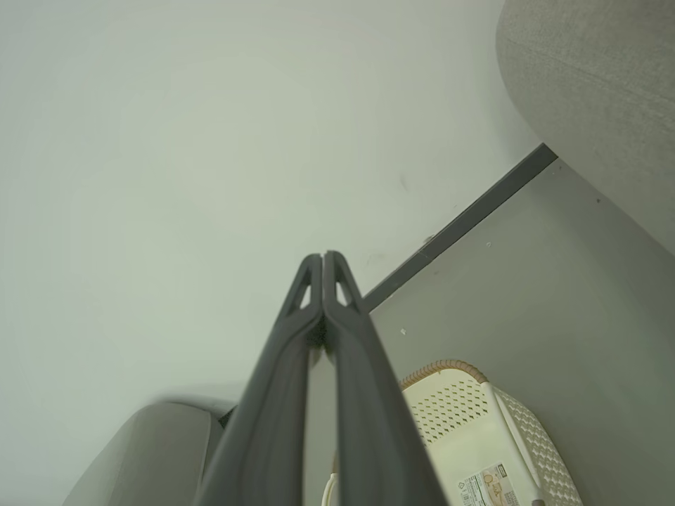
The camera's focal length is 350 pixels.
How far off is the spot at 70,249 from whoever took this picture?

65.7 cm

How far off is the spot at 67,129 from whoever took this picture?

49.2 cm

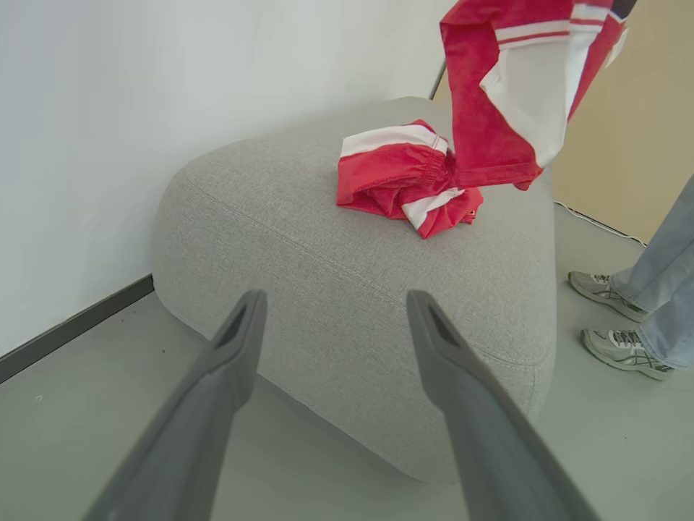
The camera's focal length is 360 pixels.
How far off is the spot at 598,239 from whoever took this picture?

148.2 cm

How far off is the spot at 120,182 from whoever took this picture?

50.1 cm

